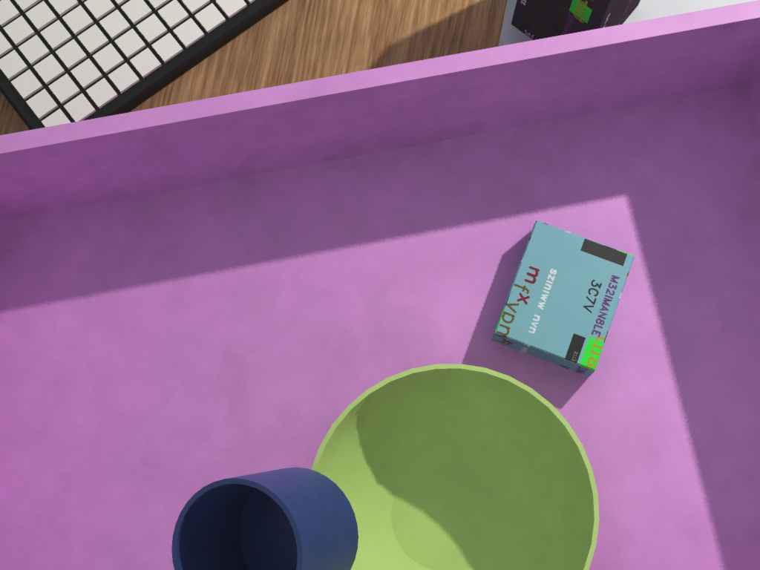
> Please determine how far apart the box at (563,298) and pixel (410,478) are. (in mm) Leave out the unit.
158
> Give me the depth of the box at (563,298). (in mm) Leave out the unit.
846
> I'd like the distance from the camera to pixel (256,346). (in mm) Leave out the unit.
860
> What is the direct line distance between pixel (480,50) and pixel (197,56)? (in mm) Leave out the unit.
226
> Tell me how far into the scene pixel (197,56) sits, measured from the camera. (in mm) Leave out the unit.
905
